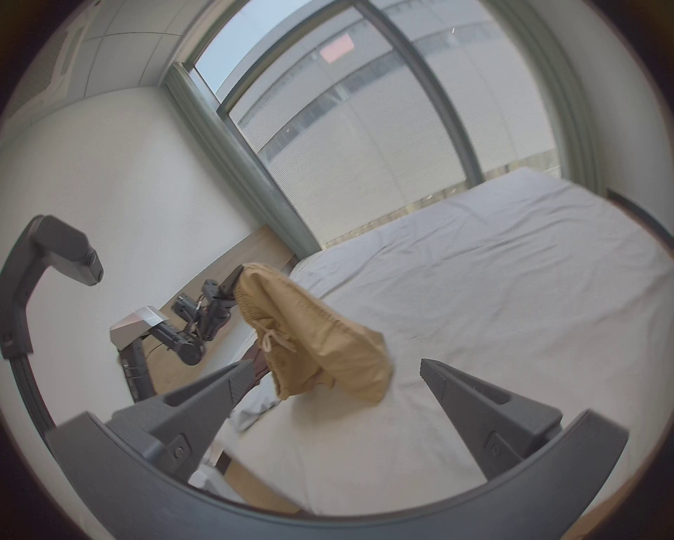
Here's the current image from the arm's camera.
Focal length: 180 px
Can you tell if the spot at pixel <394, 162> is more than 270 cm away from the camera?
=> nope
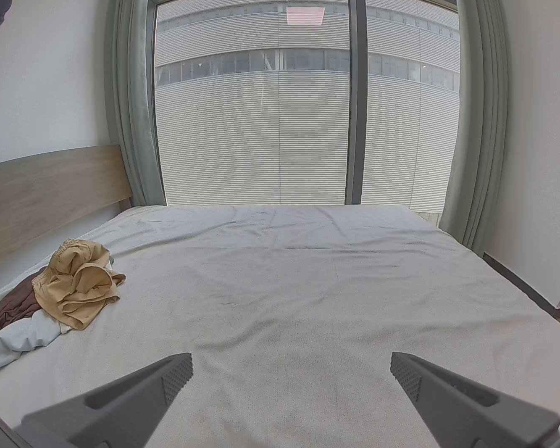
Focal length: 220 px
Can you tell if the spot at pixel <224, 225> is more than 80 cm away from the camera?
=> yep
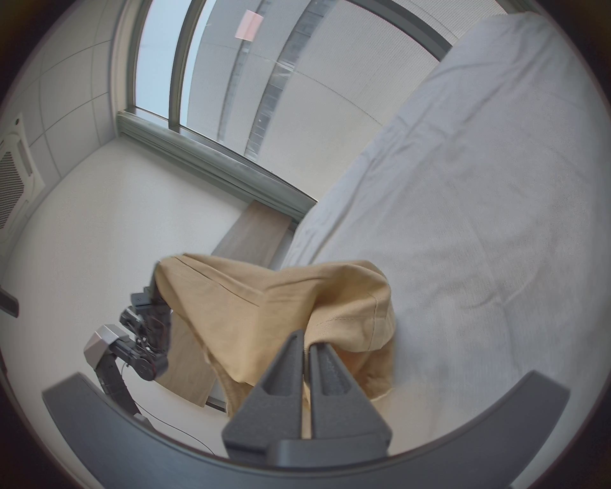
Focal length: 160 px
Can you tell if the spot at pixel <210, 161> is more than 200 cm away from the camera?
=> nope
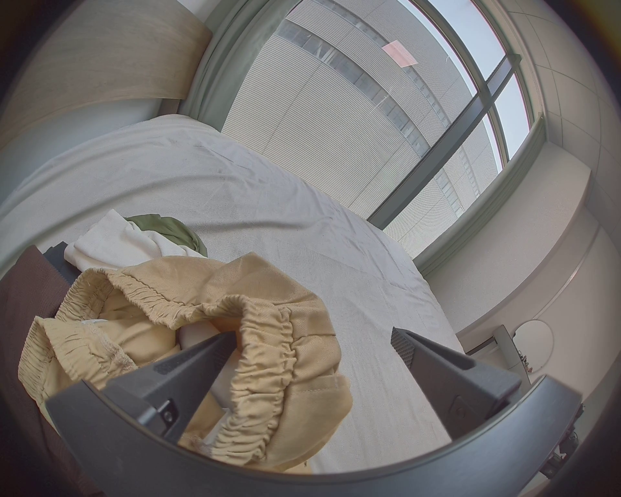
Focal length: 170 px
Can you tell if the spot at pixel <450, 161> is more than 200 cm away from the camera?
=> nope
